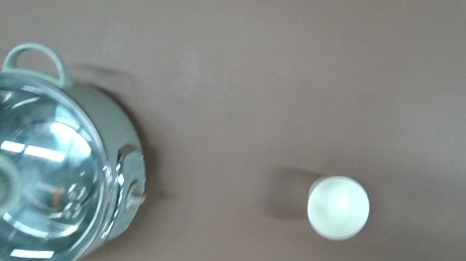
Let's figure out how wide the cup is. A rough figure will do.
8 cm.
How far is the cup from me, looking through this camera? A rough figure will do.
49 cm.
